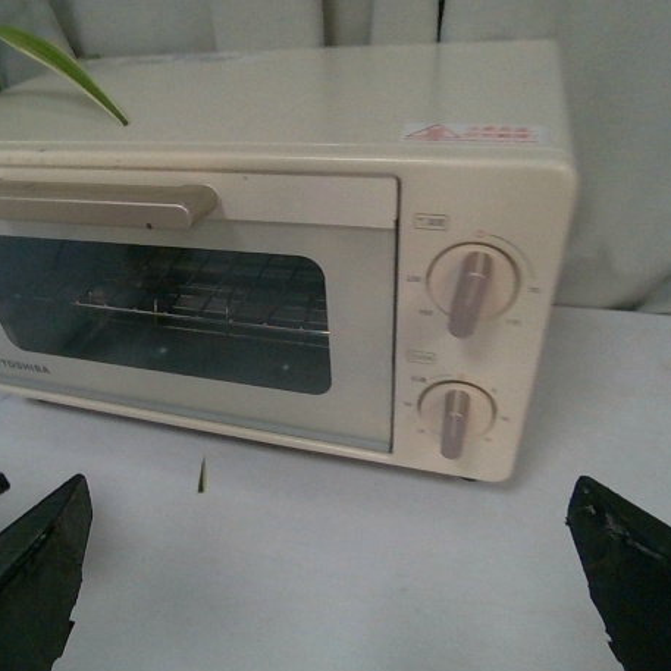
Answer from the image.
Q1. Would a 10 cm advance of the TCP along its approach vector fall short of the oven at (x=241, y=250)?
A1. yes

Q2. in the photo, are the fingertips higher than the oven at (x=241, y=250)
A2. no

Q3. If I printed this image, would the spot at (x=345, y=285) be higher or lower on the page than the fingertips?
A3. higher

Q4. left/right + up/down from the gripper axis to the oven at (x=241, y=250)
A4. 22 mm left, then 27 mm down

